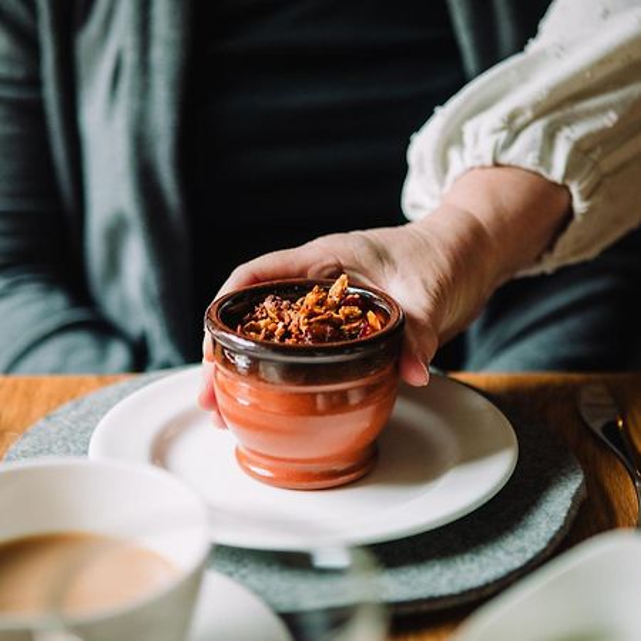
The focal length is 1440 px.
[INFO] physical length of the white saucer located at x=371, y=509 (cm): 18.5
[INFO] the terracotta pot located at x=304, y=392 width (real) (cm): 9.2
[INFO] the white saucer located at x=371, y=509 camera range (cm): 60.0
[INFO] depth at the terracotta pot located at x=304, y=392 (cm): 59.1
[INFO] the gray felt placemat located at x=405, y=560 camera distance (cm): 56.9
